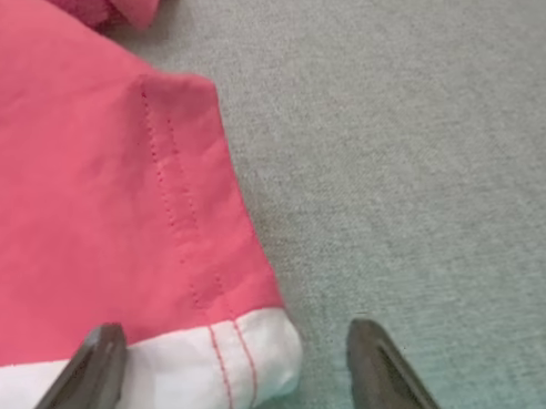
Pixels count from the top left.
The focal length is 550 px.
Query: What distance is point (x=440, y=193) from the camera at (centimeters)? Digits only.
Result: 15.9
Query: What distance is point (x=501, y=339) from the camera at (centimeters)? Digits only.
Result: 12.5
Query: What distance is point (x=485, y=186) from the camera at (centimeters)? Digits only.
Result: 16.1
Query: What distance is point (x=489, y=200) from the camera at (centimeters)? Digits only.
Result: 15.7
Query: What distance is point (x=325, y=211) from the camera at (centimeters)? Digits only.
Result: 15.4
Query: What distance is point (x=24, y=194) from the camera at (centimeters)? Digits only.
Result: 13.4
